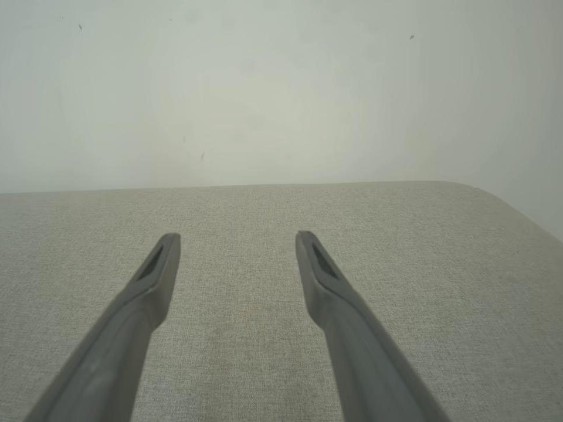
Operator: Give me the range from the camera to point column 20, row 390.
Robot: about 16.4 centimeters
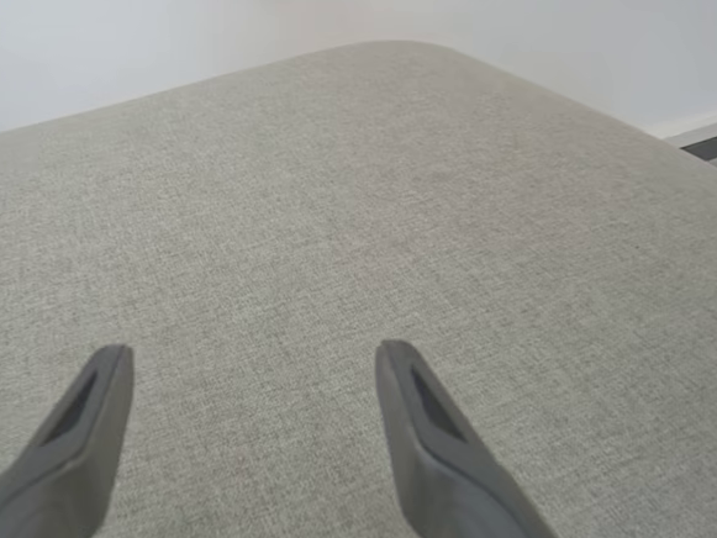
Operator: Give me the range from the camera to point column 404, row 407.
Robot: about 9.3 centimeters
